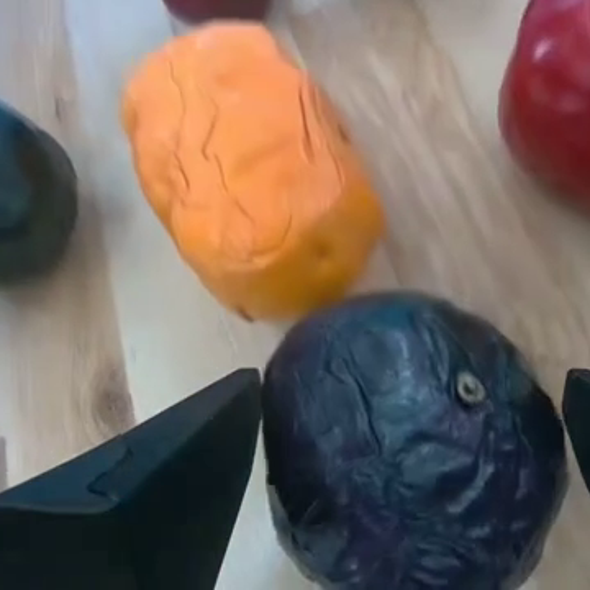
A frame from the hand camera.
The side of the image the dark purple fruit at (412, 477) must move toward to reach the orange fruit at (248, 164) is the left.
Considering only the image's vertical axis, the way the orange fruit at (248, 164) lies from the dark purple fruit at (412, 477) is up.
